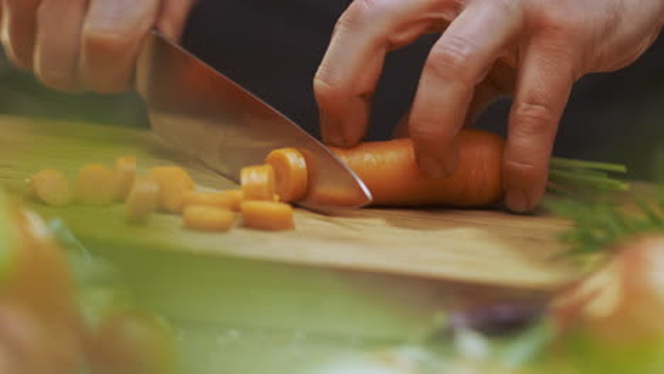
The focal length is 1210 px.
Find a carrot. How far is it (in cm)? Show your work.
Pixel: (420, 189)
Edges: (332, 149), (500, 173)
Size in the image = √((500 − 332)² + (173 − 149)²) = 170 px
Real size ≈ 7.9 cm
Depth = focal length × real size ÷ size in the image = 1210 × 7.9 ÷ 170 = 56.2 cm
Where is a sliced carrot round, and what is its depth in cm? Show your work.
Pixel: (290, 173)
Edges: (283, 149), (297, 200)
Size in the image = √((297 − 283)² + (200 − 149)²) = 53 px
Real size ≈ 2.3 cm
Depth = focal length × real size ÷ size in the image = 1210 × 2.3 ÷ 53 = 52.5 cm
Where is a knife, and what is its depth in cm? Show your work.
Pixel: (231, 123)
Edges: (138, 67), (368, 203)
Size in the image = √((368 − 138)² + (203 − 67)²) = 267 px
Real size ≈ 12.8 cm
Depth = focal length × real size ÷ size in the image = 1210 × 12.8 ÷ 267 = 58.0 cm
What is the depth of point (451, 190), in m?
0.569
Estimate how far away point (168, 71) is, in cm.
59.2
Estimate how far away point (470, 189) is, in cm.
56.7
